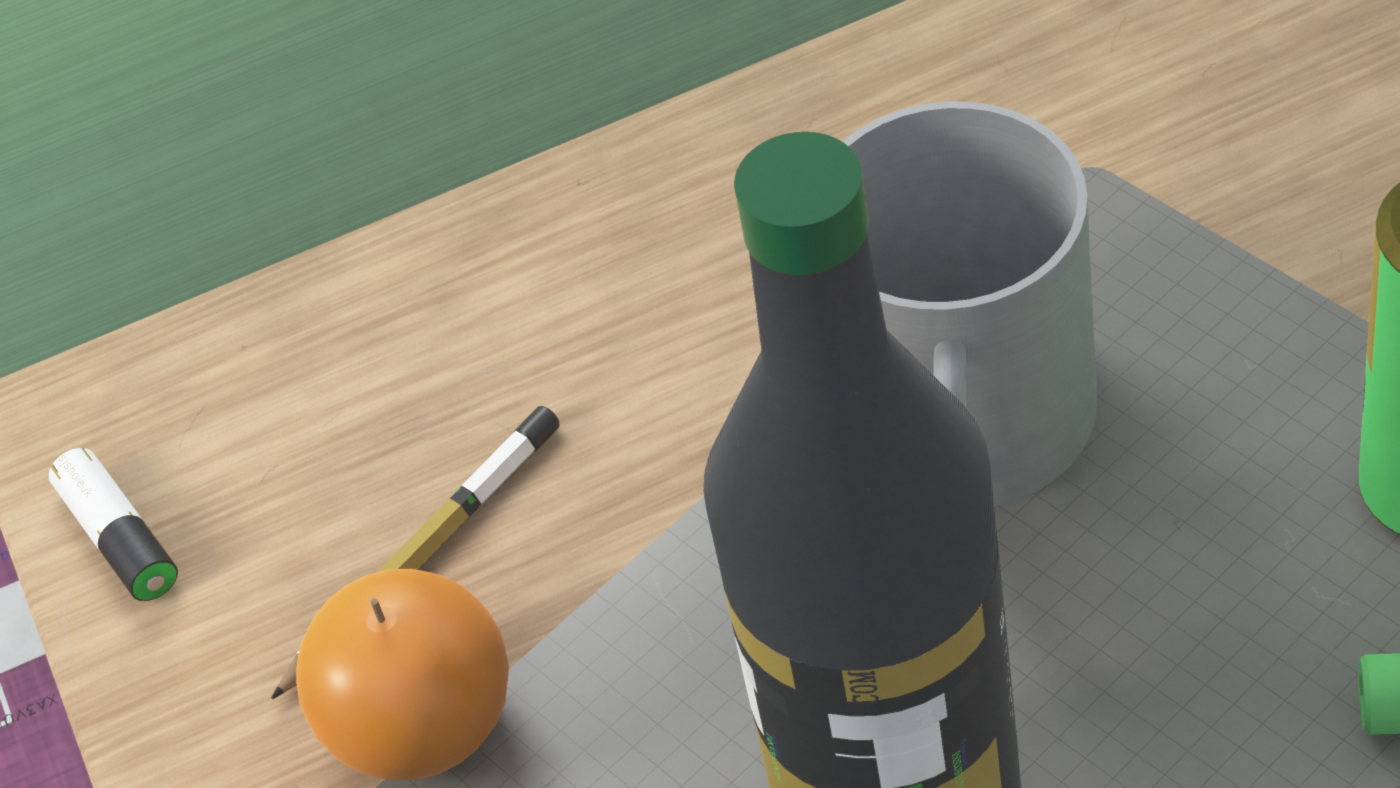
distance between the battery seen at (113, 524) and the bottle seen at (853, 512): 37 cm
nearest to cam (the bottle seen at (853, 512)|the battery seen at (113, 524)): The bottle
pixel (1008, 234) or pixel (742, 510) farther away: Pixel (1008, 234)
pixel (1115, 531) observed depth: 96 cm
